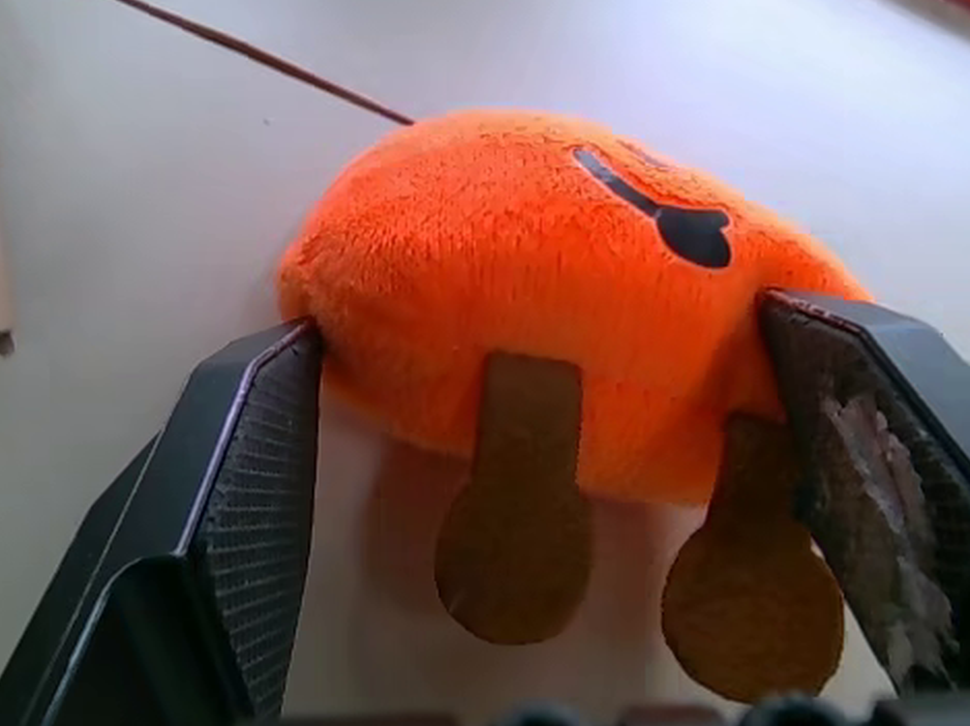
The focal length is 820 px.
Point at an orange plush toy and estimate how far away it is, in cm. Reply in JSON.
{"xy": [526, 288], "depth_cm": 9.6}
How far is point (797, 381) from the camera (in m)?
0.09
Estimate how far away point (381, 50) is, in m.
0.17
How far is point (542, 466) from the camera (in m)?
0.09
